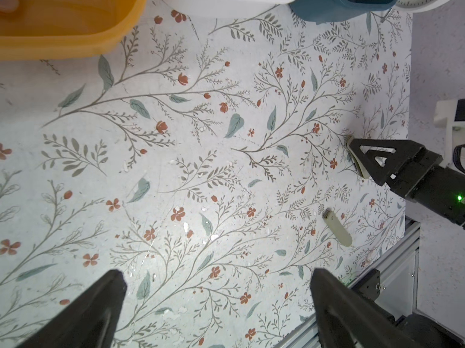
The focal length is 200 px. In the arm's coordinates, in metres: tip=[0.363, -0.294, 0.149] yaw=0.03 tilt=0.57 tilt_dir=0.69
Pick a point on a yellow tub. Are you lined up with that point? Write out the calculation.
Yellow tub: pixel (66, 22)
Going straight down, the gripper lands at: (164, 199)
Error right in the picture ~ -0.072 m
Error up in the picture ~ 0.150 m
Picture right, in the arm's axes = (cos(yaw), sin(yaw)) = (cos(0.03), sin(0.03)) = (1.000, 0.030)
Picture up, in the arm's axes = (-sin(yaw), cos(yaw)) = (-0.030, 1.000)
Move = error right * picture right + error up * picture up = -0.072 * (1.000, 0.030) + 0.150 * (-0.030, 1.000) = (-0.076, 0.148) m
Target = tip + move = (0.363, -0.294) + (-0.076, 0.148) = (0.287, -0.146) m
Distance to move = sqrt((-0.076)**2 + 0.148**2) = 0.166 m
Lined up (within 0.02 m)? 0.166 >= 0.02, so no
